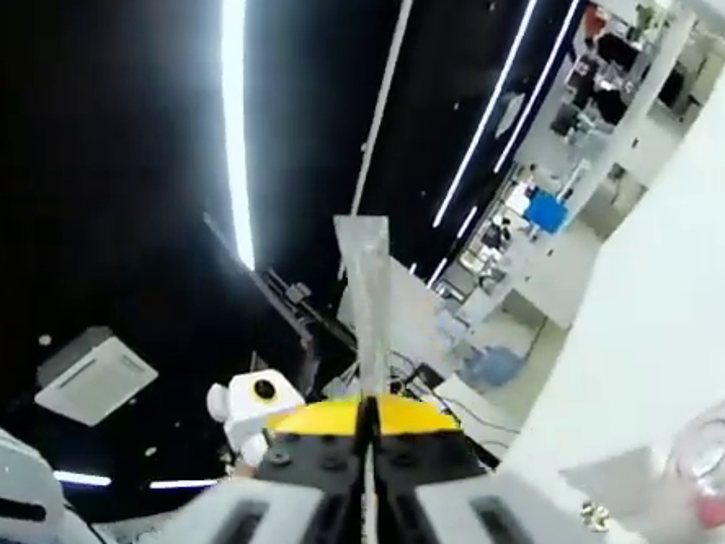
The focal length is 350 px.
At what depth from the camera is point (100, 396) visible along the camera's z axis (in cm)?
210.2

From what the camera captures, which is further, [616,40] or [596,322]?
[616,40]

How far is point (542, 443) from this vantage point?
1.580 feet

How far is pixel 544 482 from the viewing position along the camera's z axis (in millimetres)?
380

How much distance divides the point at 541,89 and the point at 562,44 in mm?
866

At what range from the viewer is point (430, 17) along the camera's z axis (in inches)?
93.84

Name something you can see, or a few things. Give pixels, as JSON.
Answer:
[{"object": "white tabletop", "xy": [701, 262]}]

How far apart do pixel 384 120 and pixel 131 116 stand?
2345mm

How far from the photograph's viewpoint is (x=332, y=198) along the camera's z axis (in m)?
3.346

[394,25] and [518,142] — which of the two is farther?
[518,142]

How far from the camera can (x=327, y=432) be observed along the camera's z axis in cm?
8.9

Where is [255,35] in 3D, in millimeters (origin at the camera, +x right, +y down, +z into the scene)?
(-632, -1345, 1557)

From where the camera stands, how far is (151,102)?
1.386m

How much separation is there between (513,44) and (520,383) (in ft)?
13.399

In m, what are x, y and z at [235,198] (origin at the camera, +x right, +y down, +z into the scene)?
(-0.811, -0.458, 2.049)

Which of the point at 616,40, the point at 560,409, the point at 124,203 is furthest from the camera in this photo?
the point at 616,40

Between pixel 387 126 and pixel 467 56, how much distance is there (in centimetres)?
130.7

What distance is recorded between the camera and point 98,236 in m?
1.679
